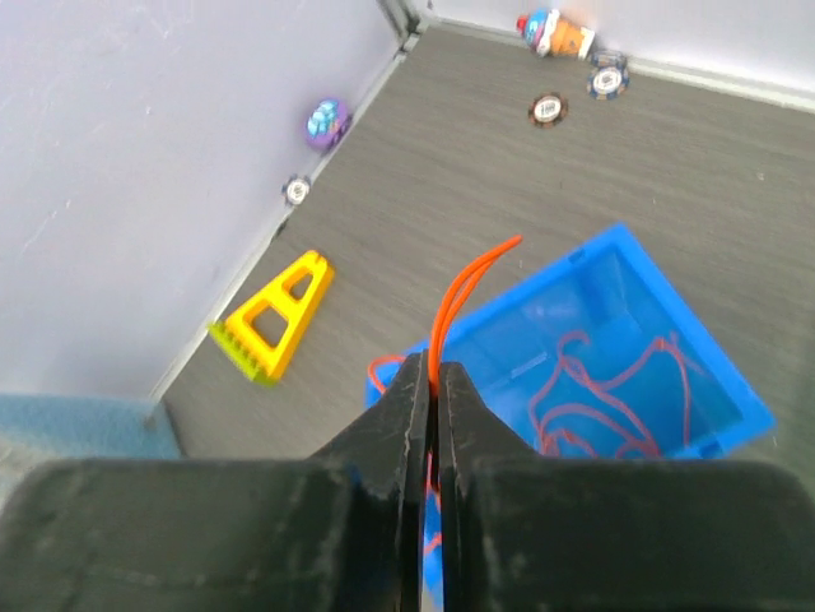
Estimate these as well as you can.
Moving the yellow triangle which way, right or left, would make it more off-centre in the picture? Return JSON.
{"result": "left"}
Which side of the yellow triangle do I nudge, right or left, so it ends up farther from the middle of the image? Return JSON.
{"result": "right"}
